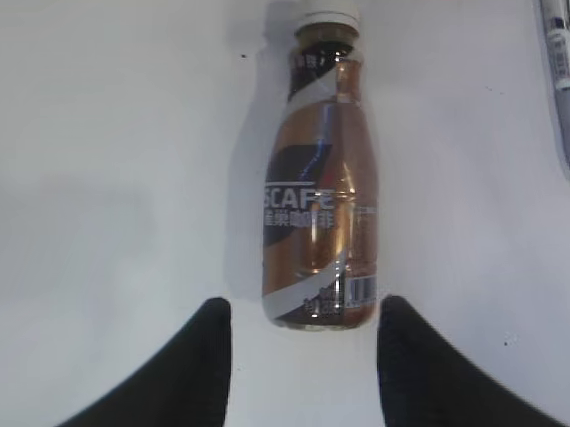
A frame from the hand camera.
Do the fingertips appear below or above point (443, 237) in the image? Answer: Below.
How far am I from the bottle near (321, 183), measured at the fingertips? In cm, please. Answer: ~11.2 cm.
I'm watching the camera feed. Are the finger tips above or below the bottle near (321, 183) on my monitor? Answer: Below.
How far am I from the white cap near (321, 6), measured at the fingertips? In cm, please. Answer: ~17.7 cm.
